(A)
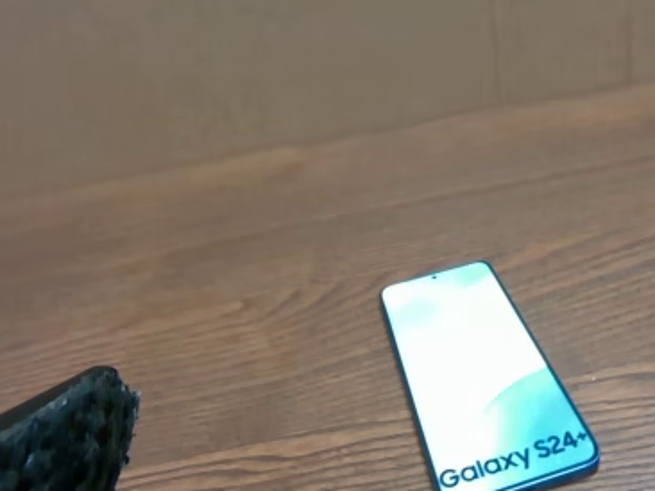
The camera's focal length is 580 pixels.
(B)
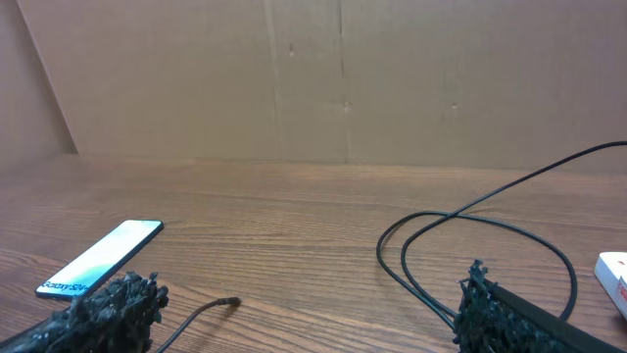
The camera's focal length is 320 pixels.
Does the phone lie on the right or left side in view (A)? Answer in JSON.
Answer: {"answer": "right"}
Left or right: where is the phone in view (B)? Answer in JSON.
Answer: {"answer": "left"}
